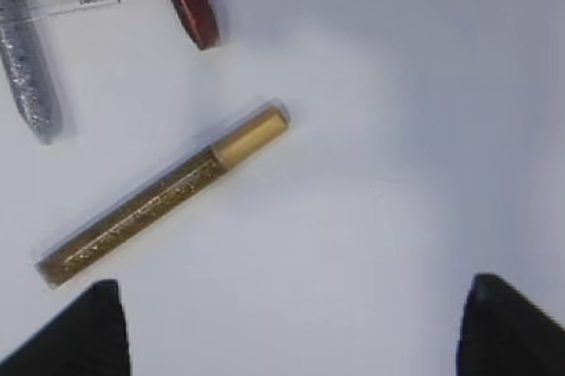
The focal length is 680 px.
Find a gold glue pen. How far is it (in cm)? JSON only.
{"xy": [154, 201], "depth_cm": 29.1}
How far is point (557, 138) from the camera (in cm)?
28.4
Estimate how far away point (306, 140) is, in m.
0.292
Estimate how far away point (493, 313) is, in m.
0.103
